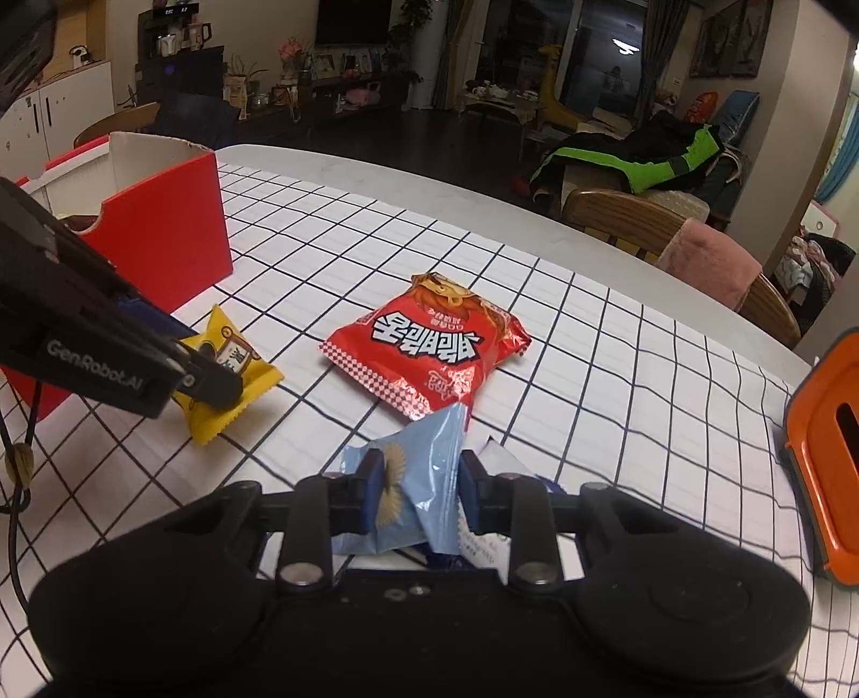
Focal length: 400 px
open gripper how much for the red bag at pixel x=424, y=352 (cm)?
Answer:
about 7.7 cm
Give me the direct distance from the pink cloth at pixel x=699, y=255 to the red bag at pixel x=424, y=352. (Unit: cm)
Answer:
about 53.1 cm
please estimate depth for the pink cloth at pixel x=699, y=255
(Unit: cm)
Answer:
about 49.3 cm
